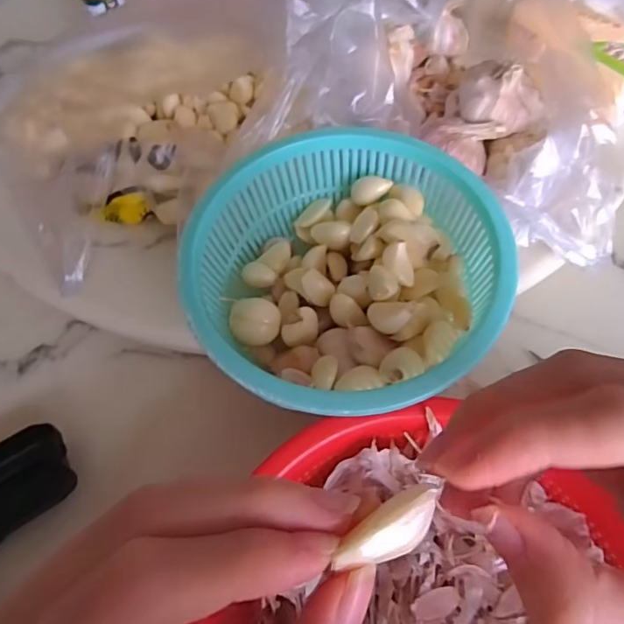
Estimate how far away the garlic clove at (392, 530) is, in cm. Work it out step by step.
Endpoints: (330, 570), (440, 480)
Actual span ≈ 3.1 cm
Span in pixels = √((440 - 330)² + (570 - 480)²) = 142 px
Focal length ≈ 520 px
Distance from the camera = focal length · actual span / span in pixels = 520 · 3.1 / 142 = 11.4 cm
